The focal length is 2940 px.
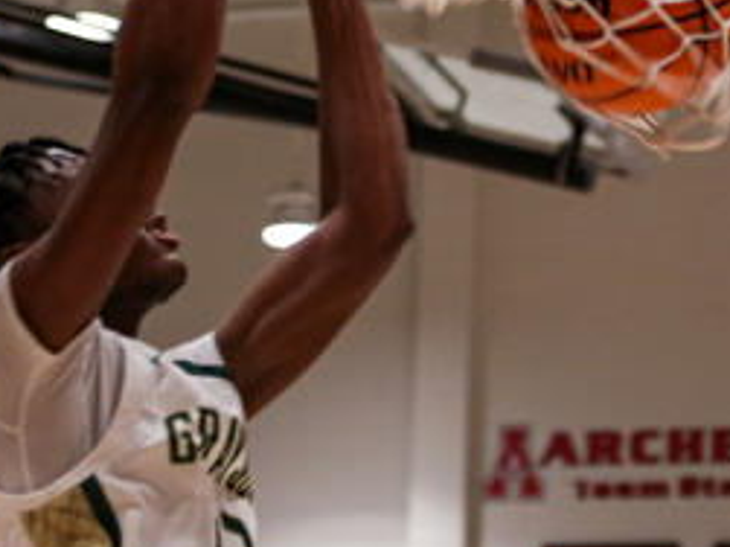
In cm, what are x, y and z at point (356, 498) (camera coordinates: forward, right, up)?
(1664, -5, -127)

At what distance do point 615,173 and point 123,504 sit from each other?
464 inches

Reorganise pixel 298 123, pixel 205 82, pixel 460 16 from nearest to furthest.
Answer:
pixel 205 82
pixel 298 123
pixel 460 16

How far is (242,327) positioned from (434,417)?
1247 cm

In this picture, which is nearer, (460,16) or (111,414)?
(111,414)

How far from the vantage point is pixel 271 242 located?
15170mm

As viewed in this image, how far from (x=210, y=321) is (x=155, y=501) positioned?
13.4m

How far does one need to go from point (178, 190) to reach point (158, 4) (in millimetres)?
13751

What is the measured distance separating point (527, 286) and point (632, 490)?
1329 millimetres

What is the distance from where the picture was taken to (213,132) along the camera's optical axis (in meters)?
17.2

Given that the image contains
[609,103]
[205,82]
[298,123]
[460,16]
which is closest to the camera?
[205,82]

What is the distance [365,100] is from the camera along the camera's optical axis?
13.6ft

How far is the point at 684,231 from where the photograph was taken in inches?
644

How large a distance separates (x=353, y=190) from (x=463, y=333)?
40.9ft

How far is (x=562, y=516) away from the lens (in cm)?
1630

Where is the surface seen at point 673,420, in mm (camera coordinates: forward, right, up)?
(16226, 1703, -813)

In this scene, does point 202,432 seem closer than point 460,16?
Yes

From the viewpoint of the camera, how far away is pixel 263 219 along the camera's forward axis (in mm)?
17003

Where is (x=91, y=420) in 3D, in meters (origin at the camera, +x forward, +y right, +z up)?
(3.69, -0.34, -0.18)

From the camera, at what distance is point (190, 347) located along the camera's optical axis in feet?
13.1

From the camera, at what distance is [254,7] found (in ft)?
57.1

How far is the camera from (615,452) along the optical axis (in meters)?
16.3

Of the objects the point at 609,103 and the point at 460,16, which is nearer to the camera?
the point at 609,103
